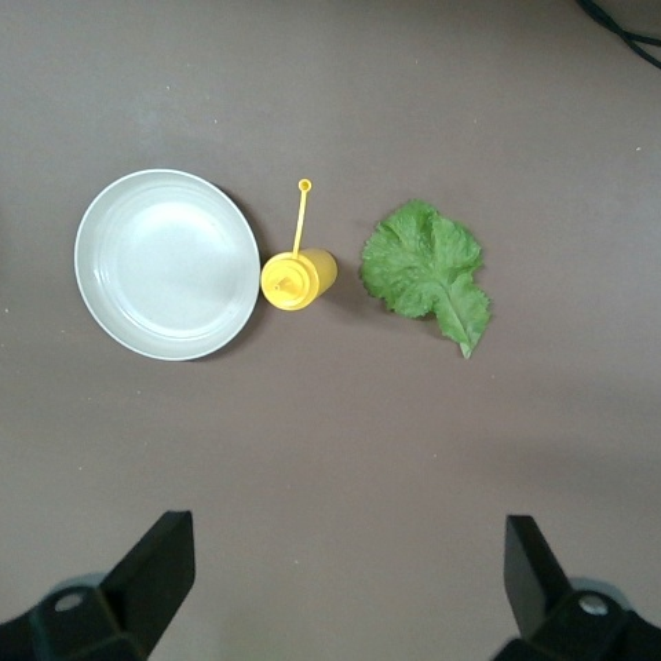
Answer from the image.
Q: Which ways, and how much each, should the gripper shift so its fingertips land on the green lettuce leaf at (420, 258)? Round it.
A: Right by 0.05 m; up by 0.09 m; forward by 0.40 m.
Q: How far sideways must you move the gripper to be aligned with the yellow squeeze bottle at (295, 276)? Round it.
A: Left by 0.06 m.
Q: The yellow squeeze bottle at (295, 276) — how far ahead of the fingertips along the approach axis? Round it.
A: 0.27 m.
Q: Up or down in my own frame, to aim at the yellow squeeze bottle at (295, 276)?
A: Up.
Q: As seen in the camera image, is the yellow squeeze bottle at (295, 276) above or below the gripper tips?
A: Above.
